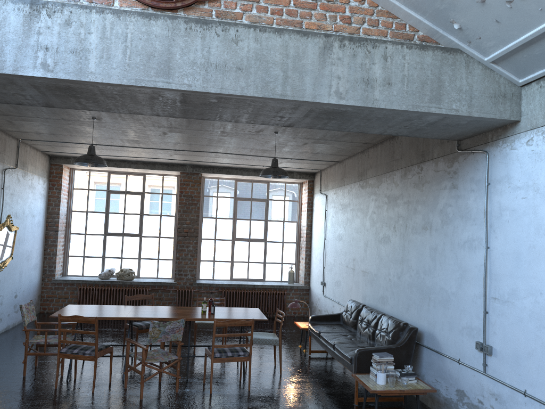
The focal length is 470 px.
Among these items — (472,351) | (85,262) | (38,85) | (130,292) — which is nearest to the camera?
(38,85)

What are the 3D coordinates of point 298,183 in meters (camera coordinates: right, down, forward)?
(0.76, -0.59, 13.68)

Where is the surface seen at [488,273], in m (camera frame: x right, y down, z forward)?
(2.35, 0.75, 5.12)

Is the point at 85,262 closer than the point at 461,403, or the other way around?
the point at 461,403

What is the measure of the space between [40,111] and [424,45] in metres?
5.65

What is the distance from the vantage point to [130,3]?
14.0 feet

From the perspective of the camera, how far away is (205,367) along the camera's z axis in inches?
267

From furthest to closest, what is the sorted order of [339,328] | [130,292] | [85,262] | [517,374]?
[85,262] → [130,292] → [339,328] → [517,374]

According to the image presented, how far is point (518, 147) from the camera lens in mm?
4761

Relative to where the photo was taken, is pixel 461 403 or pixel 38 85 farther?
pixel 461 403

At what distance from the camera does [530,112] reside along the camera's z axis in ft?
15.1

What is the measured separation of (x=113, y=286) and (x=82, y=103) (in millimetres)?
7956

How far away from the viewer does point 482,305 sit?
5.20m

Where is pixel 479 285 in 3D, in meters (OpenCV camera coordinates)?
(2.31, 0.91, 5.28)

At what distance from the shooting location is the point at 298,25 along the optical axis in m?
4.52

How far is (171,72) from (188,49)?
0.26 metres

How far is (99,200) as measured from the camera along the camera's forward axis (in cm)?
1277

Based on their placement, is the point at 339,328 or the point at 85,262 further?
the point at 85,262

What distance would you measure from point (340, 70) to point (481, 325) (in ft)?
10.4

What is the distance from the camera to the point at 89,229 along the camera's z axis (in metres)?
12.7

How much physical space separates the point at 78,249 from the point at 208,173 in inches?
158

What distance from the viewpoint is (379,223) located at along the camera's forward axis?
822cm

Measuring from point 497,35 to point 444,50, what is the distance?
1.67ft
